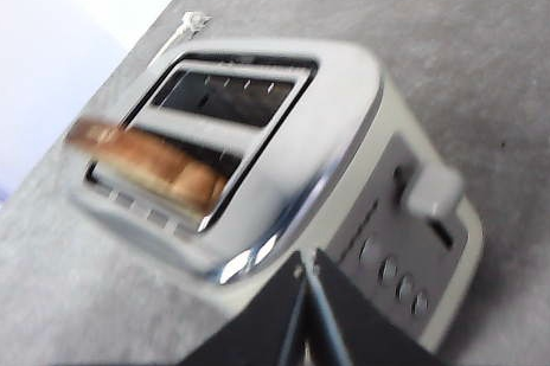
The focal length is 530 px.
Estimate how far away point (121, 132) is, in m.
0.283
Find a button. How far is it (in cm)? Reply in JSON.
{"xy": [437, 191], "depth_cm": 25.7}
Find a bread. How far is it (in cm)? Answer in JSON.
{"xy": [151, 168], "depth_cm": 28.5}
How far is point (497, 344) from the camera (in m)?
0.332
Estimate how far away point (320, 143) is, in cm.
25.3
